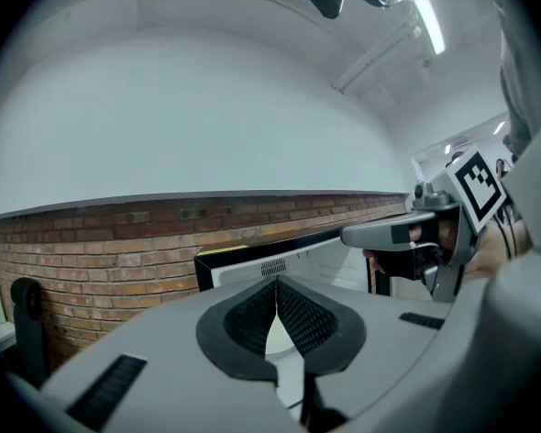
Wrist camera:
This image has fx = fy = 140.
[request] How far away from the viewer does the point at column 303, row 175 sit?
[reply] The camera is 69.3 cm from the point at column 303, row 175.
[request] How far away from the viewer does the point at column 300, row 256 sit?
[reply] The camera is 48.4 cm from the point at column 300, row 256.
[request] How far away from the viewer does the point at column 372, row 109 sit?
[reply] The camera is 183.7 cm from the point at column 372, row 109.
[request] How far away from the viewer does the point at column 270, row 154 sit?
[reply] The camera is 61.9 cm from the point at column 270, row 154.
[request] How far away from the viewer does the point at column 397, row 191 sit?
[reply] The camera is 151.1 cm from the point at column 397, row 191.
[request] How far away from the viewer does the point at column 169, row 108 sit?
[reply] The camera is 42.8 cm from the point at column 169, row 108.
